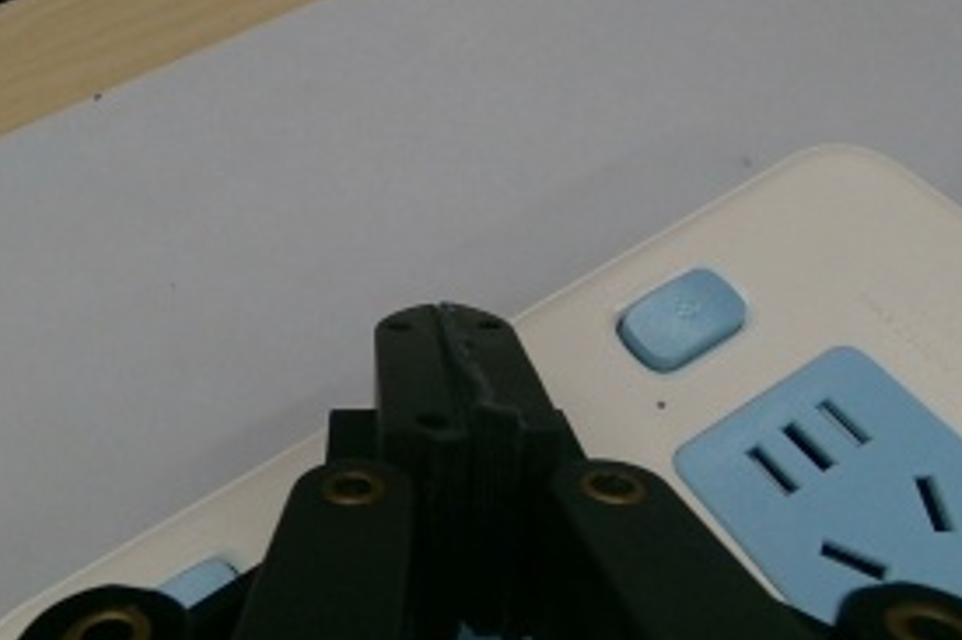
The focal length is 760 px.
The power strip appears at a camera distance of one hundred ten millimetres.
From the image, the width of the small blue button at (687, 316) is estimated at eleven millimetres.
